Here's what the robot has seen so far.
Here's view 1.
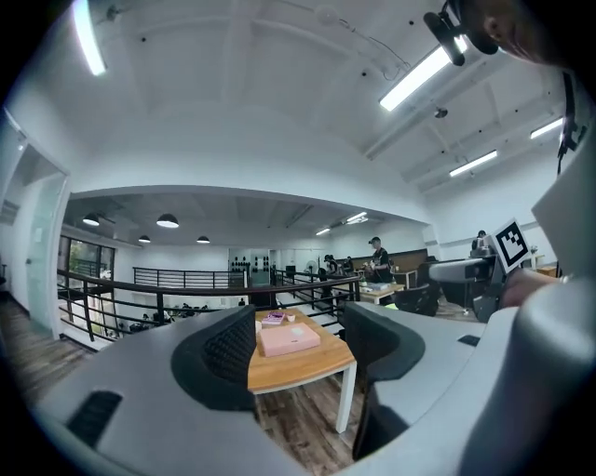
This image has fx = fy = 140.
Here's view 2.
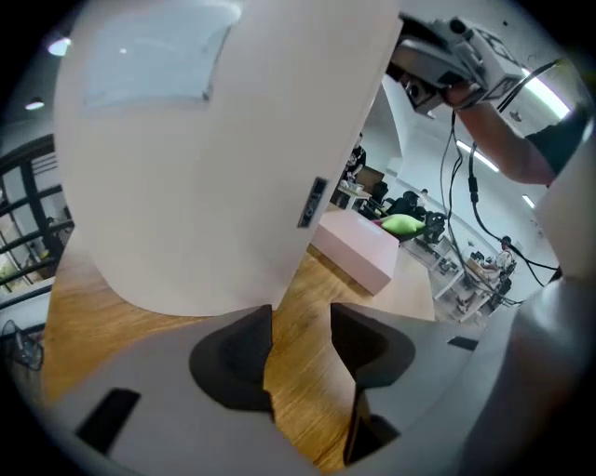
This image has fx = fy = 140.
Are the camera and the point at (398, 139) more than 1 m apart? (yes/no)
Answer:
yes
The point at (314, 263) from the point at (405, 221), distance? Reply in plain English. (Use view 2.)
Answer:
Best guess: 0.90 m.
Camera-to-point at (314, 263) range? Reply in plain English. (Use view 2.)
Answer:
It's 0.29 m away.
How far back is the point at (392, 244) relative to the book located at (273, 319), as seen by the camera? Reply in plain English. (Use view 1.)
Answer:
Roughly 3.80 m farther from the camera.
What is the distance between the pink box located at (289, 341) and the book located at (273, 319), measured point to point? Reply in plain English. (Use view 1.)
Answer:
I'd say 0.45 m.
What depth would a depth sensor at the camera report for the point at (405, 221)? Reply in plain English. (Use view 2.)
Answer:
About 0.83 m from the camera.
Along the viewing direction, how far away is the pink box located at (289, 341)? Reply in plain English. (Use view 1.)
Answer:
It's about 0.66 m away.
